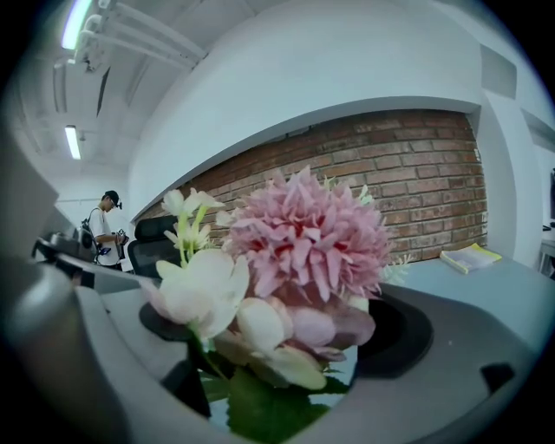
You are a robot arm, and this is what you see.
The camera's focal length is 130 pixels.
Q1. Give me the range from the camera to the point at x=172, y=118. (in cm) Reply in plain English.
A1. Seen from the camera, the point at x=172, y=118 lies at a depth of 93.3 centimetres.

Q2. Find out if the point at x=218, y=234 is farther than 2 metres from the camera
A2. No

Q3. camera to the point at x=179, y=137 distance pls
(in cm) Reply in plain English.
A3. The z-distance from the camera to the point at x=179, y=137 is 84.1 centimetres.

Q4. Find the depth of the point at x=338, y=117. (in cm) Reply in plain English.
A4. The range from the camera to the point at x=338, y=117 is 44.8 centimetres.

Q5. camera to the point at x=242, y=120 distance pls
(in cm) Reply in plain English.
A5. The point at x=242, y=120 is at a depth of 55.4 centimetres.

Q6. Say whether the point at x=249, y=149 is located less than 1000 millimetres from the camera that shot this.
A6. Yes

